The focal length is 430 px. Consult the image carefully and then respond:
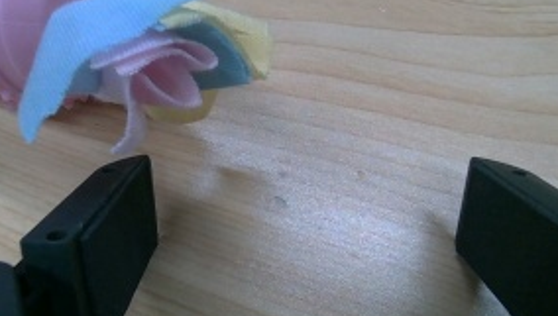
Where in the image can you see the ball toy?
(4, 12)

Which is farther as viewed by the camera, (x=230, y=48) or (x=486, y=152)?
(x=486, y=152)

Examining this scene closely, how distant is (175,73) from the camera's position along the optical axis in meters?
0.06

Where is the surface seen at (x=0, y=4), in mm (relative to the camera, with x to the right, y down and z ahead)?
(-51, -28, 78)

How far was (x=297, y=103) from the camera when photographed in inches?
4.79

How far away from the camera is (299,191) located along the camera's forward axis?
108 millimetres

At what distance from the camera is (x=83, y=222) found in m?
0.06

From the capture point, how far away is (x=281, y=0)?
0.14 m

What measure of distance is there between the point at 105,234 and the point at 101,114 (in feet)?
0.21

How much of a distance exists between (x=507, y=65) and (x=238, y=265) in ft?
0.33

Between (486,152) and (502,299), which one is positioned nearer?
(502,299)

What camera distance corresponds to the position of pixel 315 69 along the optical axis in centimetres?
12.8

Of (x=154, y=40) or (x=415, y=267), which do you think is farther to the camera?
(x=415, y=267)

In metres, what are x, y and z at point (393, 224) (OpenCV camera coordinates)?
(0.028, 0.016, 0.104)

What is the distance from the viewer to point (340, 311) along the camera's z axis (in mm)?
94

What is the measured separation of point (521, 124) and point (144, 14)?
0.347 ft

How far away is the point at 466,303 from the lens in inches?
3.74

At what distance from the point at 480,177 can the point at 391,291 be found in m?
0.03
